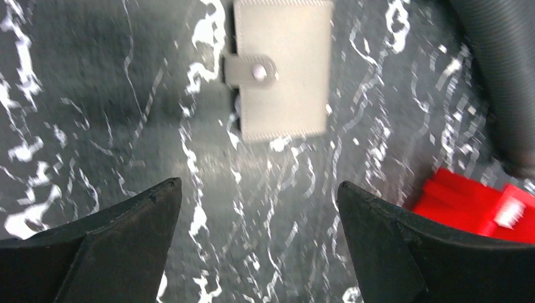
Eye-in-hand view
Operator: Which way, and how far, should the hand shift sideways to be centered on the card holder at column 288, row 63?
Robot: 2.2 centimetres right
Operator: remaining TCP advance to the card holder?
Robot: 10.3 centimetres
